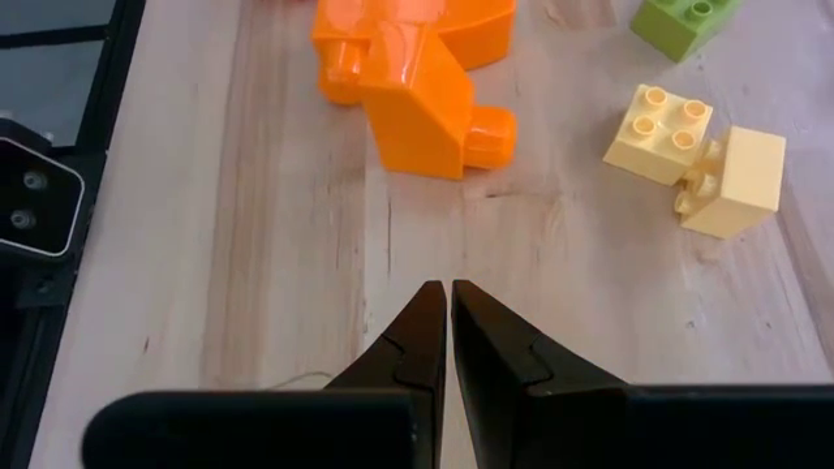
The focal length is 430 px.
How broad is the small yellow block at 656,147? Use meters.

Approximately 0.031 meters.

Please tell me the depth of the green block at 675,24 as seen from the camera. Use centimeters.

Approximately 19.8 centimeters.

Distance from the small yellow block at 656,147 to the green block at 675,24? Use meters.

Approximately 0.072 meters.

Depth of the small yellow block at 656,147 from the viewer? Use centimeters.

Approximately 17.3 centimeters.

